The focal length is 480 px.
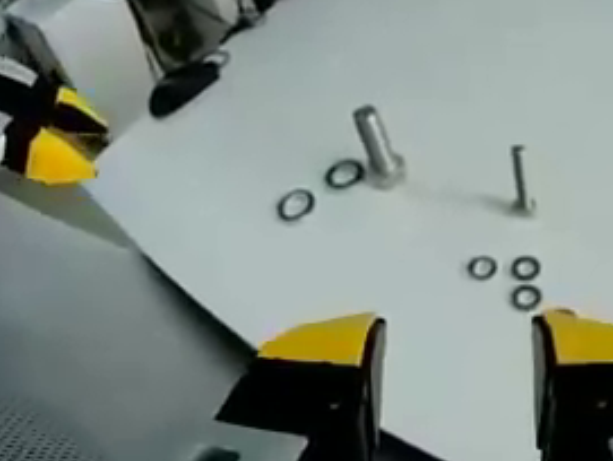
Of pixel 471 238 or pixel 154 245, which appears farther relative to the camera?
pixel 154 245

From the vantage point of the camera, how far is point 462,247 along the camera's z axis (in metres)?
0.313

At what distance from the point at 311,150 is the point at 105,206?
0.855 ft

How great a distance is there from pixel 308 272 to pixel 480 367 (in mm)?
144

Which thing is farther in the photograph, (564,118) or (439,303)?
(564,118)

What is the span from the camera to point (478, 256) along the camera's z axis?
0.997 feet

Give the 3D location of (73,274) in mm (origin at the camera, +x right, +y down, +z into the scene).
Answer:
(-198, 48, 372)

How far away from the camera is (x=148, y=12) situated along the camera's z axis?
2293 millimetres

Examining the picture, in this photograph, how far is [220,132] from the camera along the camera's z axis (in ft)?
1.724

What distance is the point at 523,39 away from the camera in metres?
0.424

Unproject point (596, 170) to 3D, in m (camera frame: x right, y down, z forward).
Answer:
(0.206, -0.036, 0.298)

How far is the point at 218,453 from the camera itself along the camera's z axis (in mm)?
72

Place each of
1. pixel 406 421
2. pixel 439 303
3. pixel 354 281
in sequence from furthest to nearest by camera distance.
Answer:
pixel 354 281 > pixel 439 303 > pixel 406 421

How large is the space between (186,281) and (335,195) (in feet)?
0.484

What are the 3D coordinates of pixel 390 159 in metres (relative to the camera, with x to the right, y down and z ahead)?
(0.064, -0.055, 0.361)

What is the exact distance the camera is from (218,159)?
19.47 inches

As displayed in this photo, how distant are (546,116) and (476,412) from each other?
249 mm

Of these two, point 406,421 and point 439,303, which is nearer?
point 406,421

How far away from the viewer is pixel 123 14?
1860mm

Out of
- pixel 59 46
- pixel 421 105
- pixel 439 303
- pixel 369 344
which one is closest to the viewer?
pixel 369 344

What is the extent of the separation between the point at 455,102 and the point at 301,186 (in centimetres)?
15.8

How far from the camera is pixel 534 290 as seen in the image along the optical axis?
0.271m

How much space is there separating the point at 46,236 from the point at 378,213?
28.7 cm
